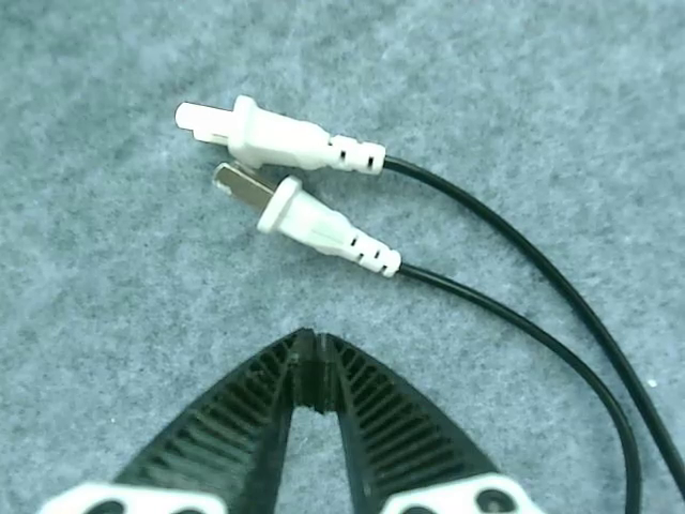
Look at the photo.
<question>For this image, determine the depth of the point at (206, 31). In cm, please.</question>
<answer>13.4</answer>
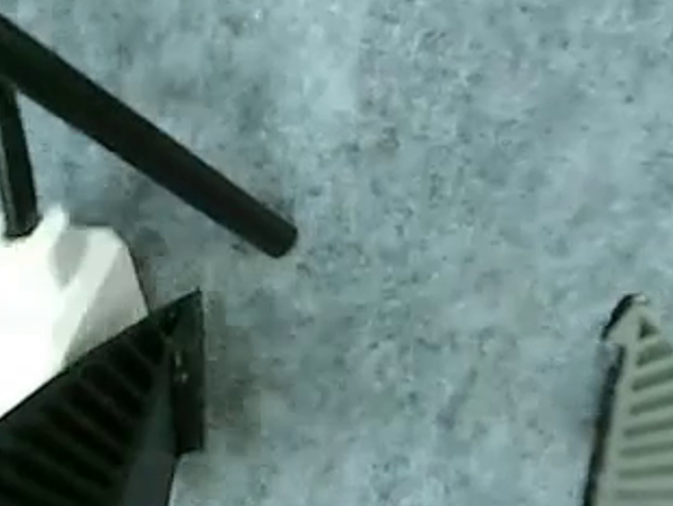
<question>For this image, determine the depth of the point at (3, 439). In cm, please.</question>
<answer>9.7</answer>
